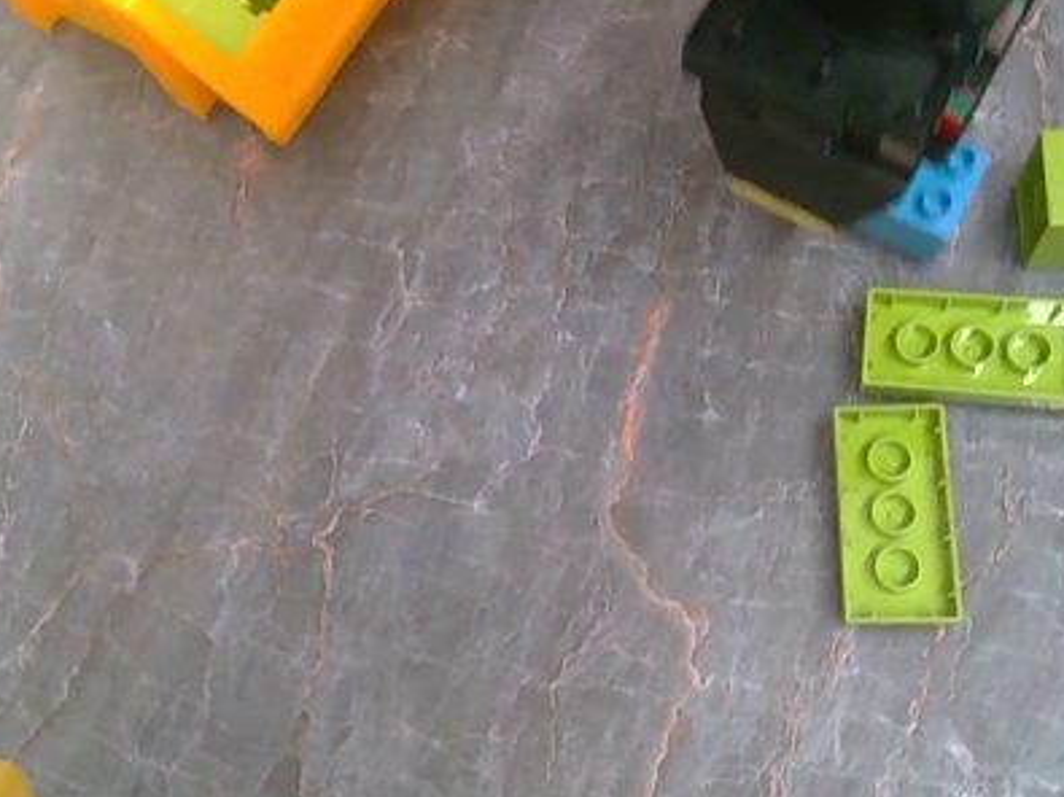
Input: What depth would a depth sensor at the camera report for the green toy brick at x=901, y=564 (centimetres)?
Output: 30.5 cm
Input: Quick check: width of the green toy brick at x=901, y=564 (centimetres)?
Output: 3.1 cm
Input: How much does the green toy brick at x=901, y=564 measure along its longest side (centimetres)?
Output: 6.5 cm
